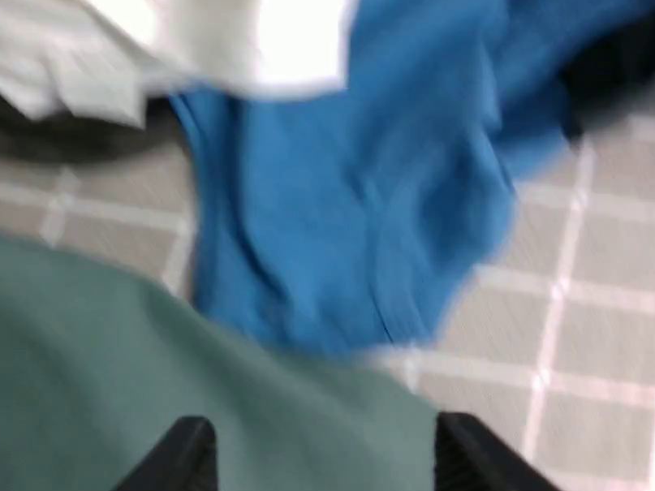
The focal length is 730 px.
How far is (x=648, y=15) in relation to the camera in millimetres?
253

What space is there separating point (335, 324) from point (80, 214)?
10.2 centimetres

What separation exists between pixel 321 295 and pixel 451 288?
4.9 centimetres

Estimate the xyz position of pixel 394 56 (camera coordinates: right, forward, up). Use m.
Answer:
(0.022, 0.246, 0.062)

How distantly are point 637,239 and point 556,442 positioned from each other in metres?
0.09

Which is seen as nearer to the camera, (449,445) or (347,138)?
(449,445)

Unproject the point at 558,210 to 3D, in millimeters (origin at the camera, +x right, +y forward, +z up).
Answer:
(89, 290, 13)

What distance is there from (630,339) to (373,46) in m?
0.14

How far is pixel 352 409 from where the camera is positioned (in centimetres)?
25.7

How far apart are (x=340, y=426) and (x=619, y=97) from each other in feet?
0.50

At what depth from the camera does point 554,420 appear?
270 millimetres

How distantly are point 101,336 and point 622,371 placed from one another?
191 millimetres

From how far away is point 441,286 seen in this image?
0.27m

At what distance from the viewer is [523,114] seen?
0.27m

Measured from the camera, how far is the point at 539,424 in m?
0.27

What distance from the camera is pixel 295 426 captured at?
0.824ft

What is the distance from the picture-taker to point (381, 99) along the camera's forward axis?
25.3cm

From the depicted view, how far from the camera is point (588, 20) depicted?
0.26 metres

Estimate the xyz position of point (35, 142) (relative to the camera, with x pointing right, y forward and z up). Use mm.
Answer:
(-109, 273, 38)

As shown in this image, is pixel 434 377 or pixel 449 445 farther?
pixel 434 377

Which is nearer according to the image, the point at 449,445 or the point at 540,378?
the point at 449,445
